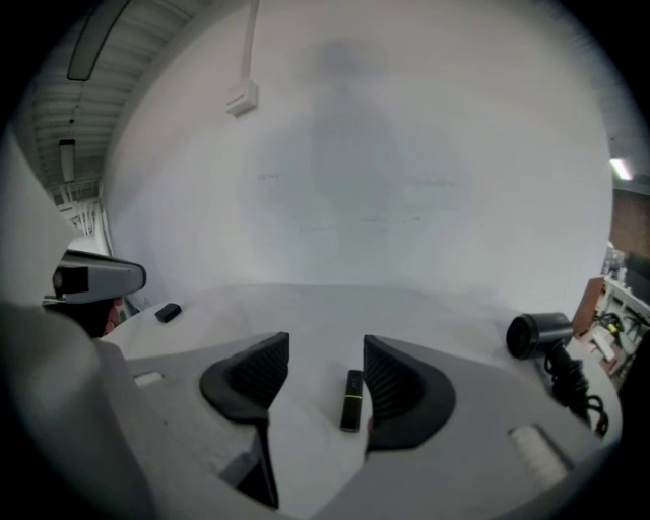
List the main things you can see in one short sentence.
I can see two black gripper fingers, a slim black tube with a yellow band, a small black object, a black cylindrical object with a cable, a white table, a white wall and ceiling lights.
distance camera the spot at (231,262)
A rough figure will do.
roughly 49 cm
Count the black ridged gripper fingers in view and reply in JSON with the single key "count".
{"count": 2}
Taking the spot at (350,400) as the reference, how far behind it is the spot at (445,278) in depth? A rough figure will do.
roughly 21 cm
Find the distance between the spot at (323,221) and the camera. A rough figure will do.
roughly 38 cm
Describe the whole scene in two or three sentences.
A gripper with two black ridged fingers hovers over a white table, with a slim dark tube between its fingers. A small black object lies to the left, and a black cylindrical device with a cable is on the right. Behind the table is a plain white wall with a soft shadow on it, and a cluttered area is partly visible at the right edge.
